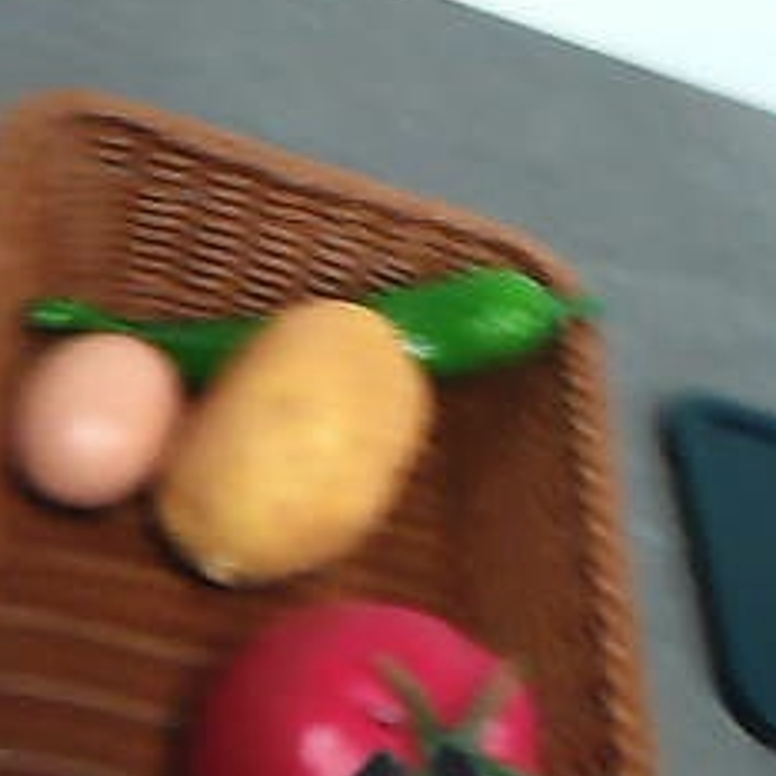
Switching sharp focus from the green pepper near x=471, y=321 to the tomato near x=301, y=711, should the focus distance move farther or nearer?
Answer: Nearer
If a laser pointer's dot moved from the green pepper near x=471, y=321 to the potato on a screen displaying this picture, would it travel left or right?
Answer: Left
If a flash went off at the camera, which object would its light reach first, the green pepper near x=471, y=321 or the tomato near x=301, y=711?
Answer: The tomato
If I want to set a napkin beside the green pepper near x=471, y=321 on the side facing the tomato near x=301, y=711, which side of the green pepper near x=471, y=321 is that in the image, left or right?
Answer: Left
Would a line sliding down from the top of the photo reach the green pepper near x=471, y=321 before the potato?
Answer: Yes
